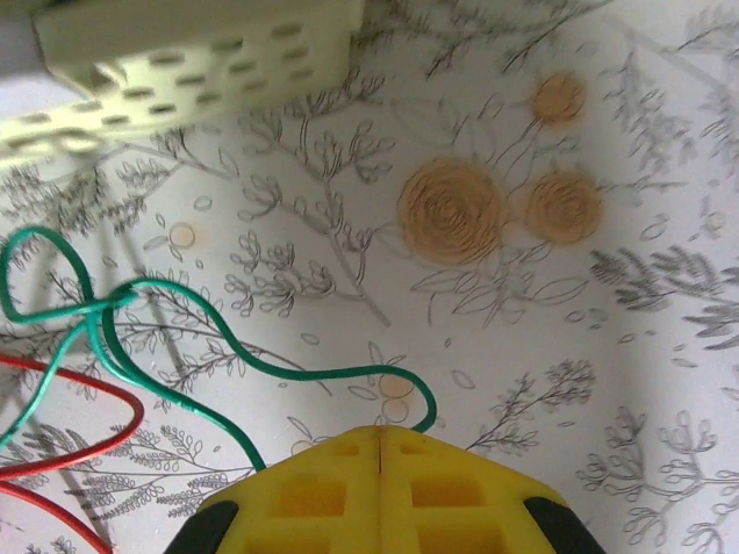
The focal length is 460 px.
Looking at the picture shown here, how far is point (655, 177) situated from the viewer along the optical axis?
0.163 metres

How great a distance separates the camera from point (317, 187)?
6.39 inches

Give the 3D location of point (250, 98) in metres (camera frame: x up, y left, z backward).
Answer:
(0.058, 0.039, -0.148)

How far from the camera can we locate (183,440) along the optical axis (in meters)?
0.166

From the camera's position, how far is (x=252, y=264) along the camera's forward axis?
0.163 metres

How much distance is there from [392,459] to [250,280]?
104 mm

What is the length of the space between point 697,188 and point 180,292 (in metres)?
0.192

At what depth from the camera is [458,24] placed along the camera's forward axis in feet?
0.524

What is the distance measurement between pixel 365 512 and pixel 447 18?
16.1cm

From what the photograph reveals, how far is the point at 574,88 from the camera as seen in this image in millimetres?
161

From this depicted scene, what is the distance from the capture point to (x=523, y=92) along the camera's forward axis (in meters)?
0.161

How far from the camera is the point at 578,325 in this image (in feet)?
0.543

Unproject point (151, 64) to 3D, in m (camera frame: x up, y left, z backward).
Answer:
(0.050, 0.051, -0.107)

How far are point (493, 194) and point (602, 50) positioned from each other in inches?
2.56

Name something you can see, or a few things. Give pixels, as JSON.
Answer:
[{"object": "green cable", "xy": [302, 372]}, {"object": "red cable", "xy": [69, 372]}]
